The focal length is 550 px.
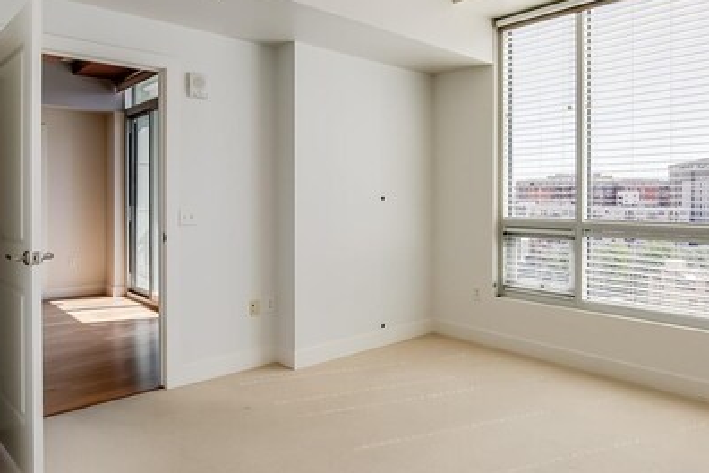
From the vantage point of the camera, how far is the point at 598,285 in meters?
3.84

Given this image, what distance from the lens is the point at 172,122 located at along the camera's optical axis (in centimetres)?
378

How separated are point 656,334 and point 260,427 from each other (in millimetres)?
2501

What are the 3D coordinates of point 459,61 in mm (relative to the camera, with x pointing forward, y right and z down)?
(4357, 874, -1448)

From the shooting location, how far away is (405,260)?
485cm

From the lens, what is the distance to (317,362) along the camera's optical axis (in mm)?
4227

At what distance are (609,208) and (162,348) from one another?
321cm

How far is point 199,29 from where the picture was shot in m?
3.82

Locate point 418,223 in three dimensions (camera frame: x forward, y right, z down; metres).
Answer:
(4.92, 0.60, -0.13)

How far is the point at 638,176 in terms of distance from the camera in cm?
353

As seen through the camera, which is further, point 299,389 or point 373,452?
point 299,389

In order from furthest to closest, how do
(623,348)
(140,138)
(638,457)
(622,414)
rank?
1. (140,138)
2. (623,348)
3. (622,414)
4. (638,457)

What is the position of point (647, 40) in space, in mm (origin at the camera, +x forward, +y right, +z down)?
(3414, 2011, -1348)

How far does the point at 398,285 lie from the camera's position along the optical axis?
4800mm

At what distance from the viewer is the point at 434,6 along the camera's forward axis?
3866 millimetres

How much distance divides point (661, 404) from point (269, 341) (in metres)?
2.73

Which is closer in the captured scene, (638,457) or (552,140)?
(638,457)

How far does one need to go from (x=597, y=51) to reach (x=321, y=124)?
213cm

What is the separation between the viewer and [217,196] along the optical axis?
4004 millimetres

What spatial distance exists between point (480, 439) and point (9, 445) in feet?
7.40

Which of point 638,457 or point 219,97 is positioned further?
point 219,97

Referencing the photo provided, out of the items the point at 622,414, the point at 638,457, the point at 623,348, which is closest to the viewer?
the point at 638,457

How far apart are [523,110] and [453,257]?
142 cm
